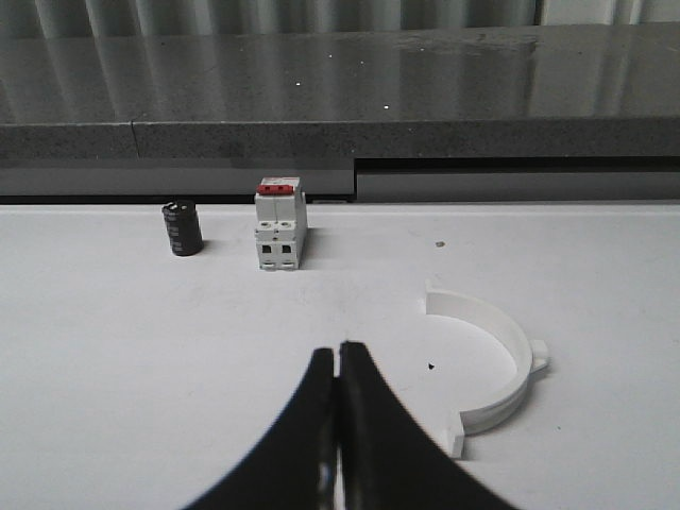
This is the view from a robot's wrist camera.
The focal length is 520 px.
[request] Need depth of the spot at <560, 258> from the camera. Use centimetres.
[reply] About 46.8 centimetres from the camera.
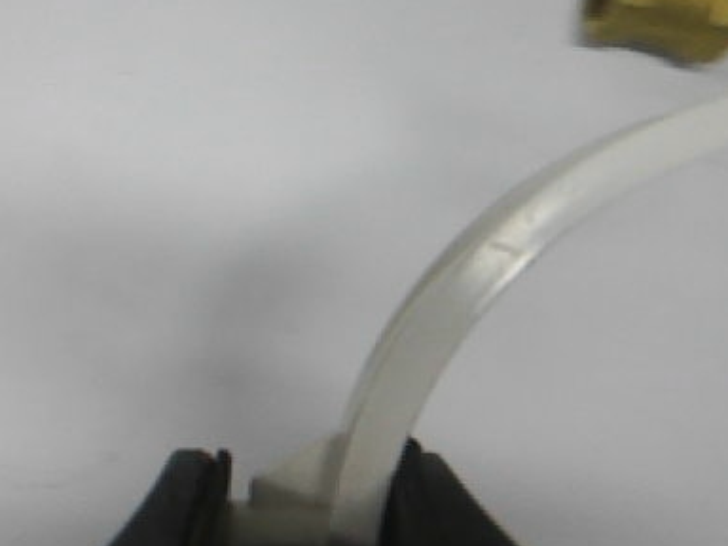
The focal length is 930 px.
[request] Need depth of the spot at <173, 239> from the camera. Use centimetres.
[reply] About 21.0 centimetres from the camera.
